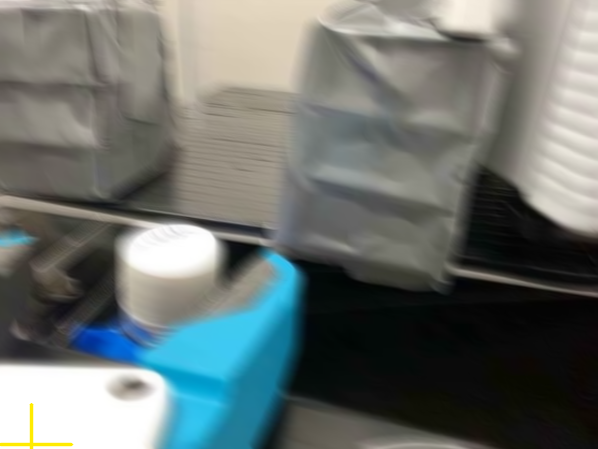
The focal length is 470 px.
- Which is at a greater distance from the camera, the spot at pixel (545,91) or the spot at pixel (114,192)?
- The spot at pixel (114,192) is the farther one.
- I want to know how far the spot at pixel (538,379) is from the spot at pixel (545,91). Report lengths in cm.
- Approximately 31.1 cm.
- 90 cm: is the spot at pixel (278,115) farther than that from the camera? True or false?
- false
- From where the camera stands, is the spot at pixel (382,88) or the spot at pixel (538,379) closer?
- The spot at pixel (382,88), by the look of it.
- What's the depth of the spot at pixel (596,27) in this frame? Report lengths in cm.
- I'd say 18.4 cm.
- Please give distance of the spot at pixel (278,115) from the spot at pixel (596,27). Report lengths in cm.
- Around 41.3 cm.
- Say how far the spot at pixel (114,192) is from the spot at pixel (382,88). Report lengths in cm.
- 18.0 cm
